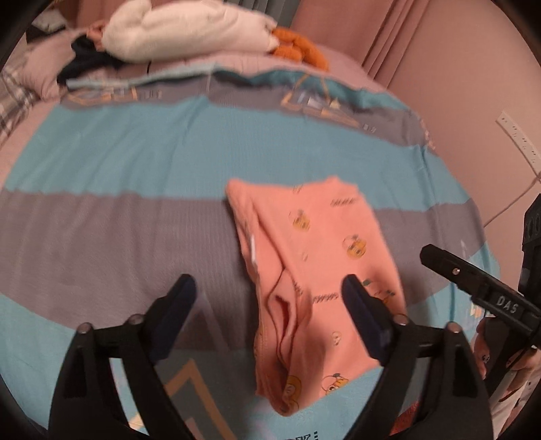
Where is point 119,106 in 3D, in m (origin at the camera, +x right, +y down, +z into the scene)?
(-0.333, -0.254, 0.312)

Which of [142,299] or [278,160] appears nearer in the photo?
[142,299]

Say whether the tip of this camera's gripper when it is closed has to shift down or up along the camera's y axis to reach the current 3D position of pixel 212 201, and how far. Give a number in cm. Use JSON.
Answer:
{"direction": "up", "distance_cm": 5.9}

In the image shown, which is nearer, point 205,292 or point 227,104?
point 205,292

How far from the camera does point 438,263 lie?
130mm

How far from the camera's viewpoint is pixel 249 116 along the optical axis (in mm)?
375

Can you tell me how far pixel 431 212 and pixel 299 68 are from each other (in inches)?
19.52

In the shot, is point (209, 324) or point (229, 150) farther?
point (229, 150)

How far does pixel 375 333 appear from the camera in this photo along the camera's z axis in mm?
69

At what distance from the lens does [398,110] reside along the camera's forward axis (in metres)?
0.567

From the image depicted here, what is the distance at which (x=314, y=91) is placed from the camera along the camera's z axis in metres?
0.509

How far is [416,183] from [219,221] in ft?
1.516

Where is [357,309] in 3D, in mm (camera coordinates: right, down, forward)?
(42, 43, 89)

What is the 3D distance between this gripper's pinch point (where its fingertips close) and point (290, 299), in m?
0.037

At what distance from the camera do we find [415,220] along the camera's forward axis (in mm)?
331

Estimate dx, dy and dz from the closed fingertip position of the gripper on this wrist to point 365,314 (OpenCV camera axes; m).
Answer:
(0.043, 0.007, -0.050)

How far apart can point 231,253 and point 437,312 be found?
32.3cm

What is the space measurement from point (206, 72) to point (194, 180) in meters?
0.353

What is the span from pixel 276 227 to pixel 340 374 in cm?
15.3

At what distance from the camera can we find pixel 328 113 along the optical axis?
495mm

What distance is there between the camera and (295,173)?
0.308 meters

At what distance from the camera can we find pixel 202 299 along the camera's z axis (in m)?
0.173

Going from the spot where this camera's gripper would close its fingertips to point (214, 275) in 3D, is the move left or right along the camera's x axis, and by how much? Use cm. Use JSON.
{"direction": "left", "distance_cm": 5.4}

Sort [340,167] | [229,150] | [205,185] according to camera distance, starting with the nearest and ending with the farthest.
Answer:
[205,185] < [229,150] < [340,167]

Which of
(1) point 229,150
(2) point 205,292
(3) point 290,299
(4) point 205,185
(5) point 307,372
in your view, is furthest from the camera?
(1) point 229,150

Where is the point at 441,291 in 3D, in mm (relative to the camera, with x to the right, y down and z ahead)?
(285, 118, 246)

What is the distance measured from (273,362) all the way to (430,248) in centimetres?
16.0
